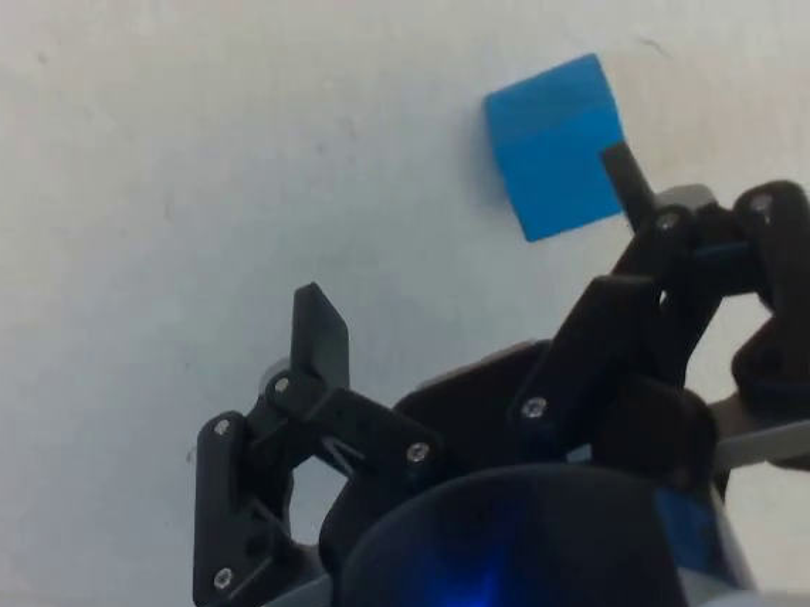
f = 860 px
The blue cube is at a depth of 33.8cm.
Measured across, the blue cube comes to 4.9cm.
